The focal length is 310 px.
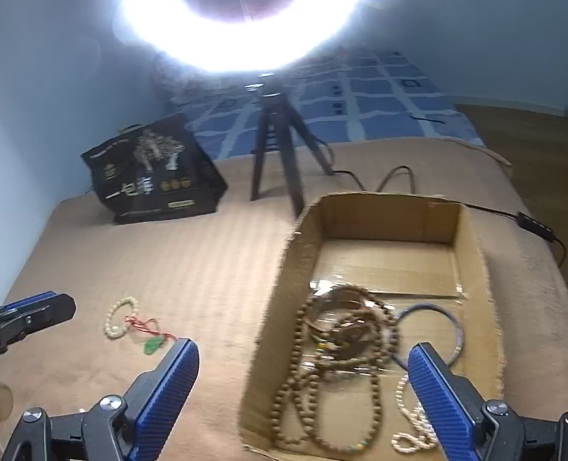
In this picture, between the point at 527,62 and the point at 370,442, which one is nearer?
the point at 370,442

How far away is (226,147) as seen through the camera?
2.217ft

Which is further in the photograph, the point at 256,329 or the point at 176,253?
the point at 176,253

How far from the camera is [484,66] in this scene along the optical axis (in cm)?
122.1

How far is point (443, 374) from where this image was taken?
0.082 m

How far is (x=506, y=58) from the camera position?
1139mm

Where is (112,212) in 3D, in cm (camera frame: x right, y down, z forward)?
(-35.9, -4.5, 56.6)

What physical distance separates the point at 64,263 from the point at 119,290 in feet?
0.710

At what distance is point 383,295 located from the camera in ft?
0.937

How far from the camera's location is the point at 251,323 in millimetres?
306

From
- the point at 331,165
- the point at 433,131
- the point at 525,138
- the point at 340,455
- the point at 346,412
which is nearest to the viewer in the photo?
the point at 340,455

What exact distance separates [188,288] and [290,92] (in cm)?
76.0

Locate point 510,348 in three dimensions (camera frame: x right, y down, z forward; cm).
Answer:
(21.2, 10.7, 21.2)

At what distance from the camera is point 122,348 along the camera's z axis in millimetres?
314

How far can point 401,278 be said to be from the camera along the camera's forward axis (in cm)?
29.6

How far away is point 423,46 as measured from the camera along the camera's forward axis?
1.248 meters

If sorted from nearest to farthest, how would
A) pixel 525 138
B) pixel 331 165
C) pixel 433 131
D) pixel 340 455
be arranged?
pixel 340 455, pixel 331 165, pixel 433 131, pixel 525 138

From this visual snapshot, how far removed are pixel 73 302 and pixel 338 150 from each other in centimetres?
47.3

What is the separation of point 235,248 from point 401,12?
1488 millimetres

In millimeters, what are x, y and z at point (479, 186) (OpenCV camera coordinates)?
(291, -73, 387)

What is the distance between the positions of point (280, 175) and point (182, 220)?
178 millimetres

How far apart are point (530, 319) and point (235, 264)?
34.7cm

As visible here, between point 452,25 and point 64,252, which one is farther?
point 452,25
